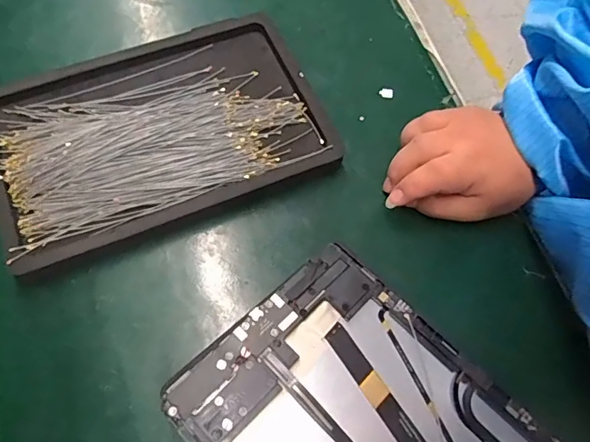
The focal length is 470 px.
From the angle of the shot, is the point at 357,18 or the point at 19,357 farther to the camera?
the point at 357,18

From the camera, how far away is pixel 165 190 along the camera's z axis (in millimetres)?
335

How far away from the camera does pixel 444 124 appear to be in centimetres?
34.8

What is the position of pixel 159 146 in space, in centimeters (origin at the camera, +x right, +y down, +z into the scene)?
(-10.2, -5.6, 34.7)

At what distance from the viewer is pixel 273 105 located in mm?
375

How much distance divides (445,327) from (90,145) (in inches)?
11.27

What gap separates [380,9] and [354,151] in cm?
16.6

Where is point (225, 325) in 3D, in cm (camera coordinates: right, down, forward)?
(-4.8, 7.1, 32.1)

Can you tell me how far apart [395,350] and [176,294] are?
0.497 feet

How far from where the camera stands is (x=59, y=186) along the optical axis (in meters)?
0.327

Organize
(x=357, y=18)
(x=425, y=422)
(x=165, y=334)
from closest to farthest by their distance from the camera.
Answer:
(x=425, y=422) → (x=165, y=334) → (x=357, y=18)

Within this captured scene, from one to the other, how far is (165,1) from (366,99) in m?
0.205

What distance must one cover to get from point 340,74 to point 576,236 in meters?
0.223

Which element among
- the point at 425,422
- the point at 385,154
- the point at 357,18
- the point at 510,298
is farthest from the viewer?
the point at 357,18

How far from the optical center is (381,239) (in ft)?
1.167

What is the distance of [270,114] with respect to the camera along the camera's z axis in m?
0.372

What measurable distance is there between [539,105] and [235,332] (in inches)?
9.87

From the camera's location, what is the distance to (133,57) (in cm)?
38.5

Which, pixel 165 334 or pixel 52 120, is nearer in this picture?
pixel 165 334

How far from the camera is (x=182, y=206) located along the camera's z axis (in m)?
0.334

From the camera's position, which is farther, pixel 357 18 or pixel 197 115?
pixel 357 18

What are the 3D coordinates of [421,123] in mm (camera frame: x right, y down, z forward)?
(94, -73, 354)

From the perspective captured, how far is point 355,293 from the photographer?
307mm
